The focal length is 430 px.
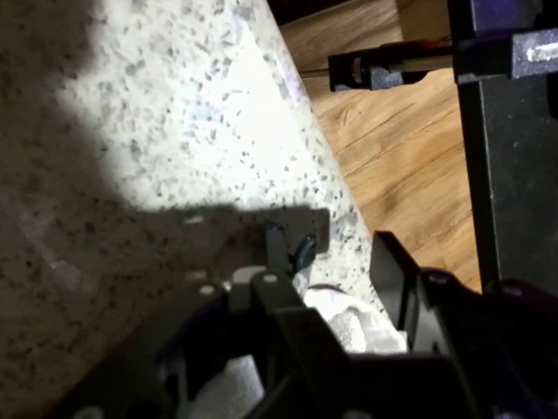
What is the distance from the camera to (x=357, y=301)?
0.196m

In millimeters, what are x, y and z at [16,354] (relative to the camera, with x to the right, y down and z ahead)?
(-101, 56, 158)

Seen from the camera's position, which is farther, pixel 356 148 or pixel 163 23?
pixel 356 148

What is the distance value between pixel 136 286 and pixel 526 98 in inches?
8.33

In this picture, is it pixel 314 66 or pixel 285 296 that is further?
pixel 314 66

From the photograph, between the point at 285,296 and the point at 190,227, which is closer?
the point at 285,296

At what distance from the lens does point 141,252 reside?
166mm

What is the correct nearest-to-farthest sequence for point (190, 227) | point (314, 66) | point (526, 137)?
point (190, 227), point (526, 137), point (314, 66)

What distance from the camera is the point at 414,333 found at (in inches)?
5.20

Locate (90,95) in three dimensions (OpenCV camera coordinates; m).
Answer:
(-0.066, -0.040, 0.145)

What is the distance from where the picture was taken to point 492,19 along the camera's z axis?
207mm

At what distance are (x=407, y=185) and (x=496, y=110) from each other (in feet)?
3.805

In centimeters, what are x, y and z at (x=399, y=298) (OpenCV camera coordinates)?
(3.9, 2.9, 14.3)

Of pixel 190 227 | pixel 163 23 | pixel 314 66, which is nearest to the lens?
pixel 163 23

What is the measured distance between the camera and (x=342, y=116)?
47.27 inches

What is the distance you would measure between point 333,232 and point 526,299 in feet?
0.297

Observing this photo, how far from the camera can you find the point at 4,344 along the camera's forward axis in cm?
15.6

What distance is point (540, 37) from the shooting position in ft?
0.544

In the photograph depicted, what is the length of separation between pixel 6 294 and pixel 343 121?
44.27 inches

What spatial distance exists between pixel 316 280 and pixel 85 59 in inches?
5.22

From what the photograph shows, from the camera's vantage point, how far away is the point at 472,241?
1.518m

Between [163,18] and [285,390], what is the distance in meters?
0.127

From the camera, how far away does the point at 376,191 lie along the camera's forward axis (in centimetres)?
131.2
